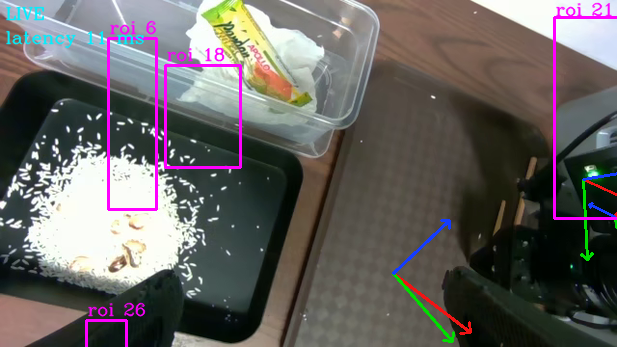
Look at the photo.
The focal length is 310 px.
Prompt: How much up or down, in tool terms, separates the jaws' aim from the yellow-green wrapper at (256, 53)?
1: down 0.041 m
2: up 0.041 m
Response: 2

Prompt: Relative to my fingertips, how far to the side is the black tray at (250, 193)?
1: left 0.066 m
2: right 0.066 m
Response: 1

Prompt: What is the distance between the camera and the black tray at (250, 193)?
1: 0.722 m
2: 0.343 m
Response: 2

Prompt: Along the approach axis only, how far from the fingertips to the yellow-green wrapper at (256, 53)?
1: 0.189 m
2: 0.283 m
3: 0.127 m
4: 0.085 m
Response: 2

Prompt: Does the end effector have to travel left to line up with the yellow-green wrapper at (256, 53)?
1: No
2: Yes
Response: 2

